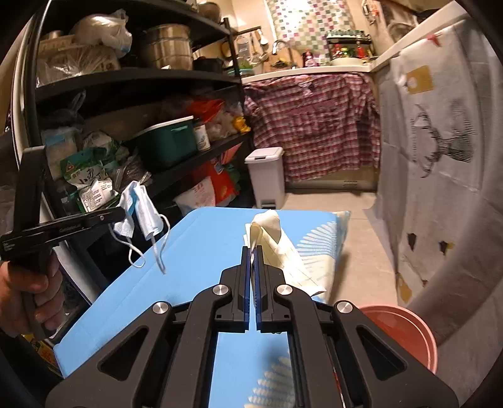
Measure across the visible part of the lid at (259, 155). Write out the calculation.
Real size: about 21.4 cm
Edge pixels: (246, 157), (283, 153)
Size in the image = sqrt((283 - 246)^2 + (157 - 153)^2) = 37 px
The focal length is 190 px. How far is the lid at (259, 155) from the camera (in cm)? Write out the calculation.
Depth = focal length * real size / size in the image = 190 * 21.4 / 37 = 109.9 cm
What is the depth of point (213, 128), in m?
0.93
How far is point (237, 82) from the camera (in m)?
1.01
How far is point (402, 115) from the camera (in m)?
0.41
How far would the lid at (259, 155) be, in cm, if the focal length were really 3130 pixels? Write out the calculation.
Depth = focal length * real size / size in the image = 3130 * 21.4 / 37 = 1810.3 cm
